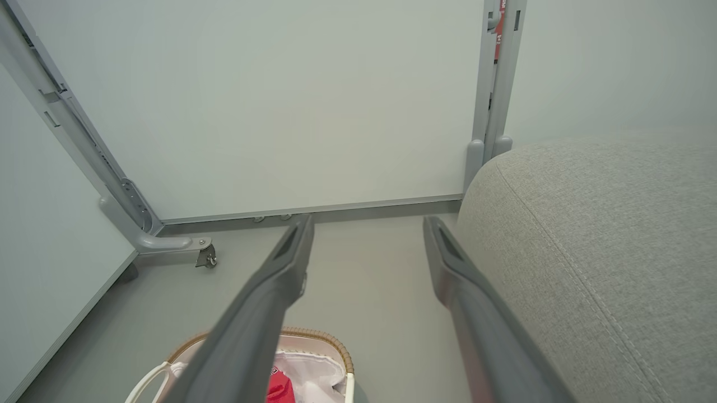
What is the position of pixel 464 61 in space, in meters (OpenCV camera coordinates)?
(0.226, -0.296, 0.575)

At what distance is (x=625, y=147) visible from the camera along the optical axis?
13.10 inches

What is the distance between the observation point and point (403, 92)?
0.616 metres

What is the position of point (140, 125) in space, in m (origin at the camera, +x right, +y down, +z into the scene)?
(-0.549, -0.189, 0.676)

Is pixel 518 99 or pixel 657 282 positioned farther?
pixel 518 99

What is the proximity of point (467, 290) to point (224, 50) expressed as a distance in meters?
0.685

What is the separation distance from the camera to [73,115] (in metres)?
0.637

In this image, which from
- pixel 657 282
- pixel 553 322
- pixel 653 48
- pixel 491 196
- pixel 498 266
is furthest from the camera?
pixel 653 48

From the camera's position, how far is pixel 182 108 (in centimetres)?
65.0

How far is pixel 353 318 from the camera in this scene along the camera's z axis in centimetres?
58.2

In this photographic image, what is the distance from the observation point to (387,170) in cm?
72.8

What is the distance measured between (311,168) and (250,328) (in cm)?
68.4

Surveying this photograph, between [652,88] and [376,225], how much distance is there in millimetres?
732

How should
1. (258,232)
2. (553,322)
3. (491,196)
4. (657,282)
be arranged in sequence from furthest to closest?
(258,232) > (491,196) > (553,322) > (657,282)

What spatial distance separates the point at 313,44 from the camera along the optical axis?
566mm

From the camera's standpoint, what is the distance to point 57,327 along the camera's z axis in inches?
21.00

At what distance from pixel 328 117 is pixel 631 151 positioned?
21.30 inches

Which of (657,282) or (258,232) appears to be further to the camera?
(258,232)

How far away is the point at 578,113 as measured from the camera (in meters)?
0.625

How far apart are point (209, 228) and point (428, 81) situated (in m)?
0.813

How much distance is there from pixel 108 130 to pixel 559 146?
982mm

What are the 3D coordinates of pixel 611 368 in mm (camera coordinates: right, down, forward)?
(182, 121, 186)

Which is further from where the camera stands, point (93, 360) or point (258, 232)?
point (258, 232)
